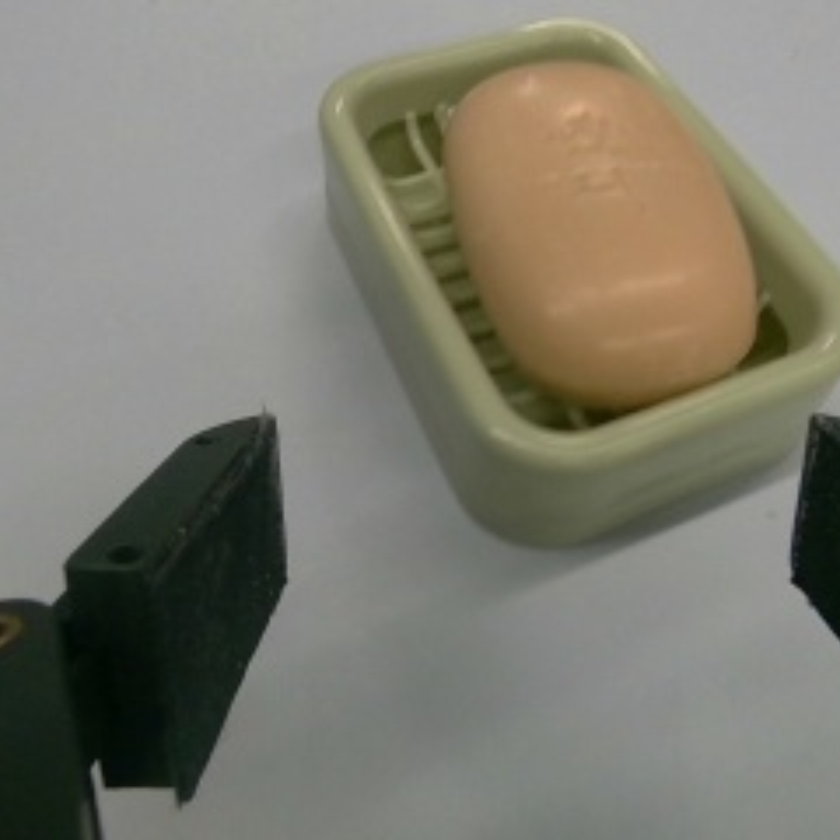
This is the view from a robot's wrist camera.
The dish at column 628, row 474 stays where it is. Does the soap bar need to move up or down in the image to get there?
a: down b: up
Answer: a: down
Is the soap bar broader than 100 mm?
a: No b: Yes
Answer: a: No
